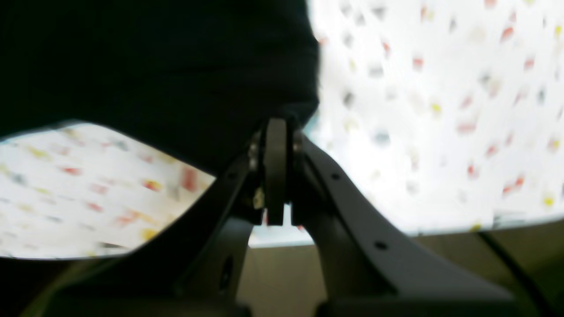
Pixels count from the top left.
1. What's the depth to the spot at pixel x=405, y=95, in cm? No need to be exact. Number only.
16
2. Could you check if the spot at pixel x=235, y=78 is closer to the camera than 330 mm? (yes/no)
yes
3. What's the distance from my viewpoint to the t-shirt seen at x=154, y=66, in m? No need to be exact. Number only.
0.15
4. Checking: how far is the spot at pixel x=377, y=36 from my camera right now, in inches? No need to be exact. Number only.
6
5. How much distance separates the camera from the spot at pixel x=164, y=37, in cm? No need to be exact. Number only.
14
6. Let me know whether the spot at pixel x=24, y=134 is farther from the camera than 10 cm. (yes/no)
yes
